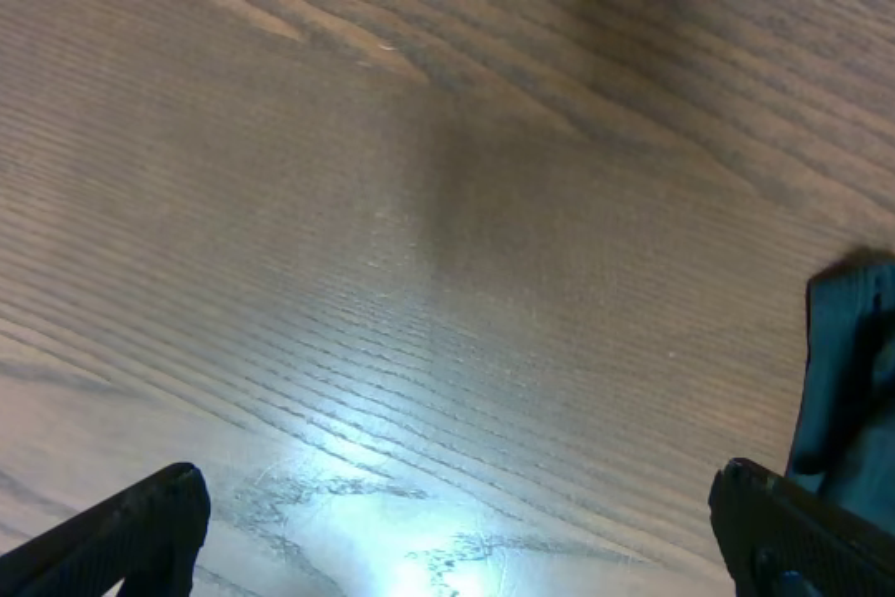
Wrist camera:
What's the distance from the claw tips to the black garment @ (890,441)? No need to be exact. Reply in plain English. The black garment @ (890,441) is 257 mm away.
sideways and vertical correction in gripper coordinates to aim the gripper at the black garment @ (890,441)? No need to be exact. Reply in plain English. Move 202 mm to the right and 98 mm down.
